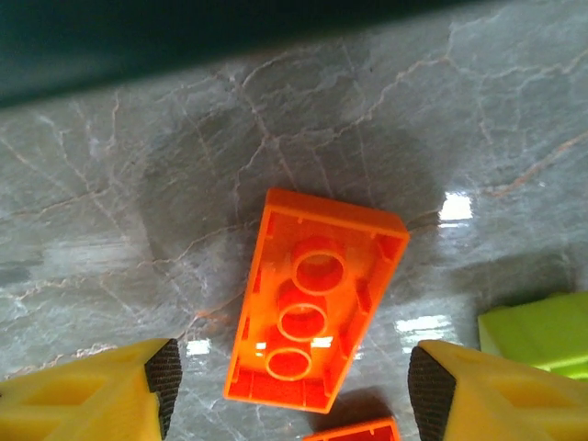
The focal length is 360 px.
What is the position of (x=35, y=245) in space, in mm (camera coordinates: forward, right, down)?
(95, -68, 7)

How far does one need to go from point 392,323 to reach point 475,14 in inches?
3.20

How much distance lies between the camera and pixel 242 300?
0.342 ft

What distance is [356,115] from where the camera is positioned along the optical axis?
0.259 feet

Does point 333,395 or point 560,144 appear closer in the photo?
point 560,144

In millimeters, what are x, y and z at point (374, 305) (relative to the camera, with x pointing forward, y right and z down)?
(87, 21, 20)

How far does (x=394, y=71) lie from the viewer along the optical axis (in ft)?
0.24

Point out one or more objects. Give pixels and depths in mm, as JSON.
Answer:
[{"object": "lime lego", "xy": [537, 331], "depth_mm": 92}, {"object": "orange long lego", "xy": [317, 299], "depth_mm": 90}]

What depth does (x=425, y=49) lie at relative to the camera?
0.07 metres

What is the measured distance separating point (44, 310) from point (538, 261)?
0.14 meters

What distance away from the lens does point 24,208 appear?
9.0 cm

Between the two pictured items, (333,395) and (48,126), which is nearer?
(48,126)

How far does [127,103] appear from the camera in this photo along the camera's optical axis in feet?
0.26

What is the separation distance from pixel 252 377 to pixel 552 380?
0.248 feet

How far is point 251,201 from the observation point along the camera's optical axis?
8.9 centimetres

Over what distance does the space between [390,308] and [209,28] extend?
0.281 ft

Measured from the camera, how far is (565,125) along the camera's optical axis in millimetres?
80

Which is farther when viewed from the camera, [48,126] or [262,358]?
[262,358]
